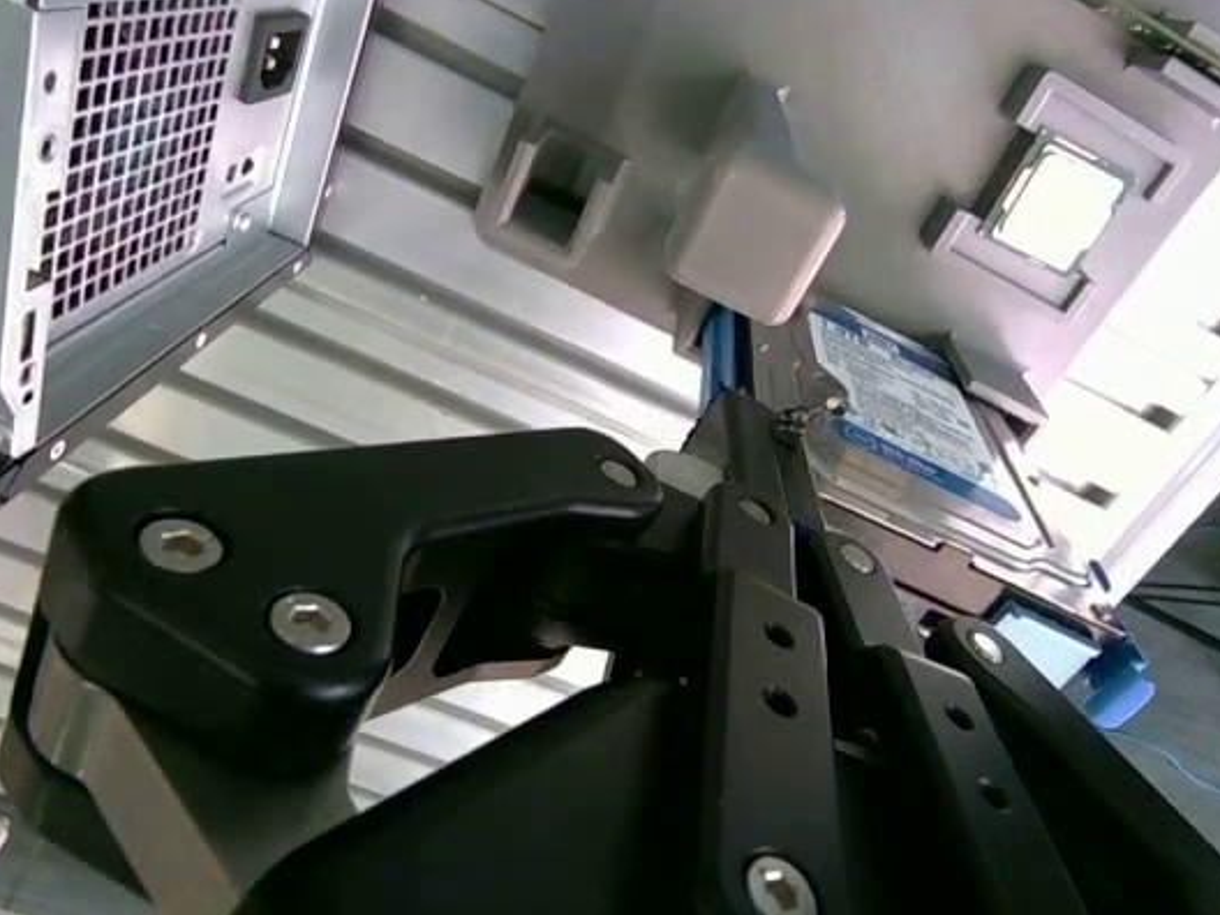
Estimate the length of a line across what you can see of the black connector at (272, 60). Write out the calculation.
Actual size ≈ 2.4 cm
Edges: (264, 99), (284, 11)
Apparent size = √((284 − 264)² + (99 − 11)²) = 90 px
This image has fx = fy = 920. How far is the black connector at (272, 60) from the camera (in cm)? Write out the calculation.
Distance from the camera = focal length × actual size / apparent size = 920 × 2.4 / 90 = 24.5 cm
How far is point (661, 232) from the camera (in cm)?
31.7
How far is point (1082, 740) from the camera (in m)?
0.106
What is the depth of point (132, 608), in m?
0.068
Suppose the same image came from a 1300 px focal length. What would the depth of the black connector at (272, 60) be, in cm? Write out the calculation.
Distance from the camera = focal length × actual size / apparent size = 1300 × 2.4 / 90 = 34.7 cm
